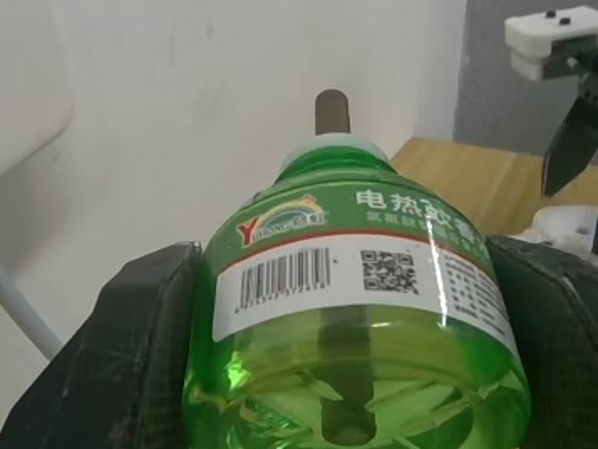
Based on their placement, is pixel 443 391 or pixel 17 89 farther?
pixel 17 89

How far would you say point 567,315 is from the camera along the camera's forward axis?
0.073 meters

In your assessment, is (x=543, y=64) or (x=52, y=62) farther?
(x=543, y=64)

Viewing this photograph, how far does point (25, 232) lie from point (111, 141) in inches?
2.17

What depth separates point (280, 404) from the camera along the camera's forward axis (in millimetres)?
77

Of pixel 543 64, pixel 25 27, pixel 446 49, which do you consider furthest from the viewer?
pixel 446 49

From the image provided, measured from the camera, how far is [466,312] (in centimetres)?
7.5

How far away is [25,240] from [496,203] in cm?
39.4

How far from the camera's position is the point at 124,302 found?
0.074m

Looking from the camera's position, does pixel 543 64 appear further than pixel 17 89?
Yes

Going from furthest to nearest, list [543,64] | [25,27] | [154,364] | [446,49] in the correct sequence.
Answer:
1. [446,49]
2. [543,64]
3. [25,27]
4. [154,364]

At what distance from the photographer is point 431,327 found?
72mm

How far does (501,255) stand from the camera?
0.088 m

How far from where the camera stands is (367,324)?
7.1 cm

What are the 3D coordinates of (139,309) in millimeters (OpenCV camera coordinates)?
(-18, 9, 73)

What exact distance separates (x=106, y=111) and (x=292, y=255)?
212mm

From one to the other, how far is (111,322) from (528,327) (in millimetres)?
49

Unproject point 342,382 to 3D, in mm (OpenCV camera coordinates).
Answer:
(5, 17, 74)

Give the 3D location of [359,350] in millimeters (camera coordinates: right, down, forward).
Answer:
(6, 13, 71)

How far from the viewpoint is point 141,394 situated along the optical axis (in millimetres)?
64

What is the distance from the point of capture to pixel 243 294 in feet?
0.259
